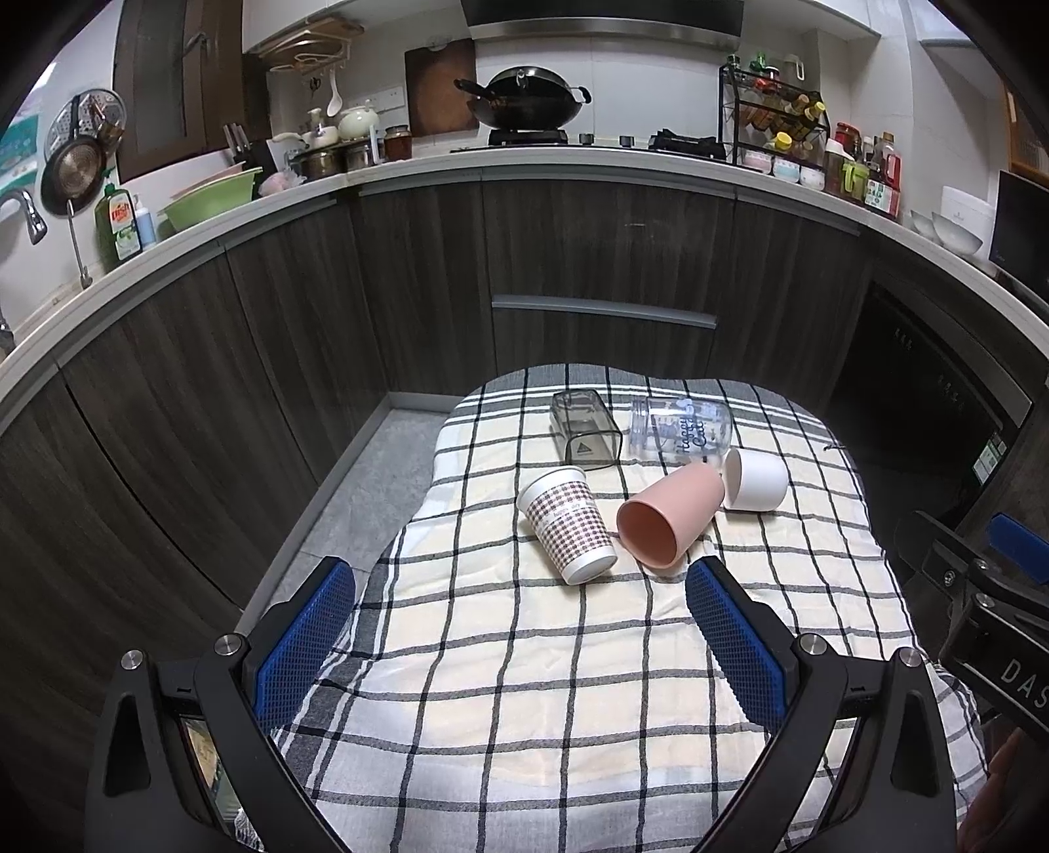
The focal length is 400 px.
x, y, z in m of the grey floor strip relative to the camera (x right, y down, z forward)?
[-0.446, 0.084, 1.123]
